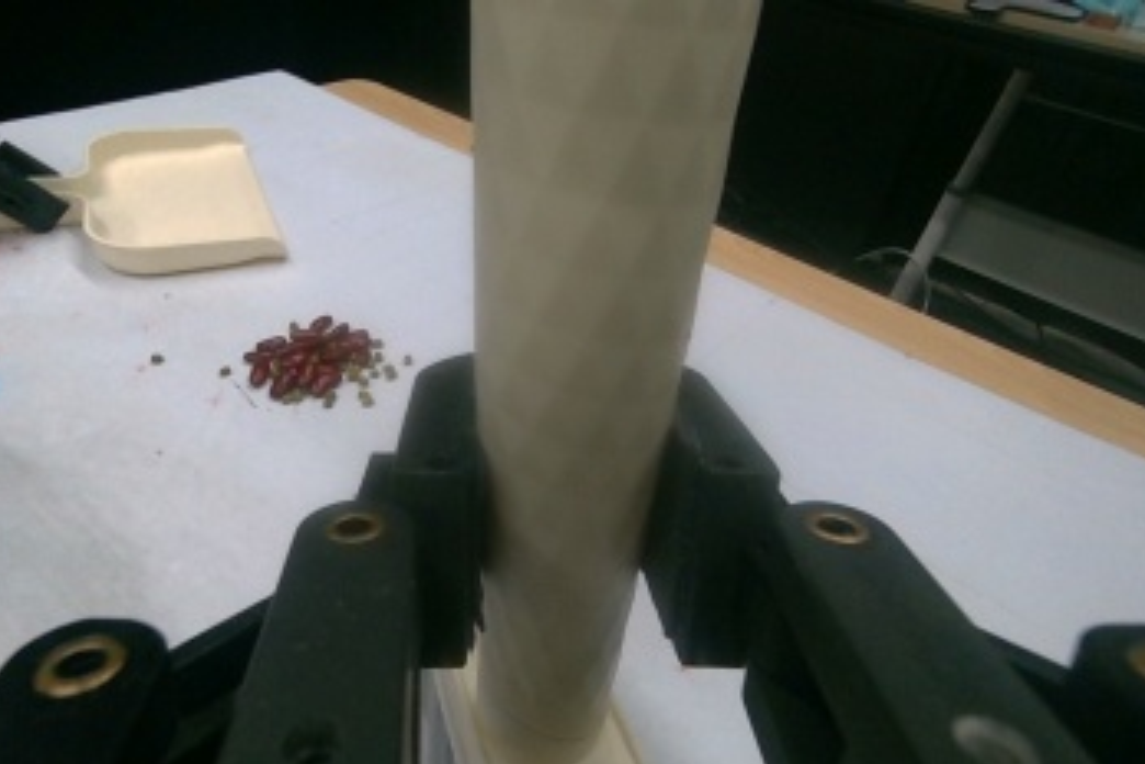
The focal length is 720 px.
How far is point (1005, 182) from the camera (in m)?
1.397
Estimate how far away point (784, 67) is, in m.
1.776
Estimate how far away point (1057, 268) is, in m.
1.390
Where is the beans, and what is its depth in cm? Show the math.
Location: (314, 360)
Opposite edges: (245, 360), (376, 360)
Apparent size = 376 - 245 = 131 px
True size ≈ 6.2 cm
Distance from the camera = focal length * true size / apparent size = 720 * 6.2 / 131 = 34.1 cm
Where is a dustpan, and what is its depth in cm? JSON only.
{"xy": [169, 199], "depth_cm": 45.7}
